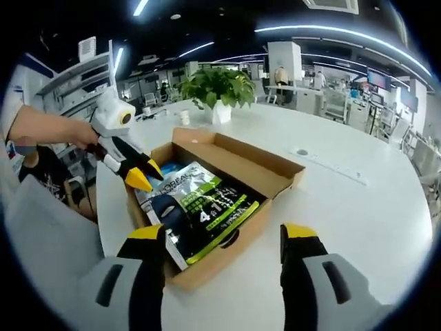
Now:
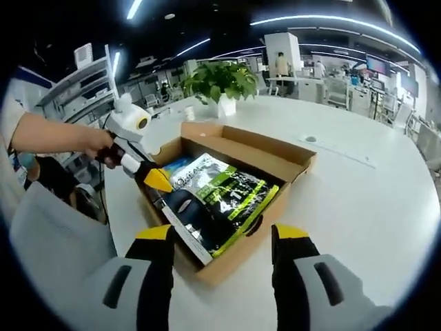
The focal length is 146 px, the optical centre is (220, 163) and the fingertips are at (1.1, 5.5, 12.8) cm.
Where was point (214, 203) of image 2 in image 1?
[195, 212]
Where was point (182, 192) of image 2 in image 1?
[168, 198]
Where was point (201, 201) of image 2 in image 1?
[183, 209]
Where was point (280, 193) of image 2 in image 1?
[259, 209]
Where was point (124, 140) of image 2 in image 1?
[108, 139]
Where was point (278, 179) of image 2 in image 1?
[259, 195]
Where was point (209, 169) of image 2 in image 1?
[196, 177]
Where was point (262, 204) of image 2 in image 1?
[239, 219]
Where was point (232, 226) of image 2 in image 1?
[208, 237]
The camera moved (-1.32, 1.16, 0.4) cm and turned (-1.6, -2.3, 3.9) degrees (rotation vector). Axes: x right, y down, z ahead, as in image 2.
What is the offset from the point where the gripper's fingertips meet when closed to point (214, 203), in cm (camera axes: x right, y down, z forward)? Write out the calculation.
Same point in image 1: (195, 212)
Lens distortion: small
With the camera's turn undone = (195, 212) rotated by (1.6, 2.3, -3.9) degrees = (204, 209)
Parallax in x = 204 − 214 = -10 px
Pixels from centre = 204 − 220 = -16 px
Depth = (focal length × move right − pixels from centre × move ahead) ÷ parallax = (146 × (-1.32) − (-16) × 0.4) ÷ (-10) = (-192.72 − (-6.4)) ÷ (-10) = -186.32 ÷ (-10) = 18.6 cm
Right of the camera ≈ -0.8 cm
Down from the camera ≈ 5.3 cm
Offset = (right, down, depth) − fingertips = (-0.8, 5.3, 18.6) − (1.1, 5.5, 12.8) = (-1.9, -0.2, 5.8) cm
Between the fingers? no
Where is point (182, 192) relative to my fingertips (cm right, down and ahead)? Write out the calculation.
Same point in image 1: (168, 198)
Lens distortion: small
With the camera's turn undone = (168, 198) rotated by (1.6, 2.3, -3.9) degrees = (177, 196)
Parallax in x = 177 − 182 = -5 px, too small to triangulate
Depth ≈ 22.0 cm
Right of the camera ≈ -6.0 cm
Down from the camera ≈ 4.6 cm
Offset = (right, down, depth) − fingertips = (-6.0, 4.6, 22.0) − (1.1, 5.5, 12.8) = (-7.1, -0.9, 9.2) cm
Between the fingers? no
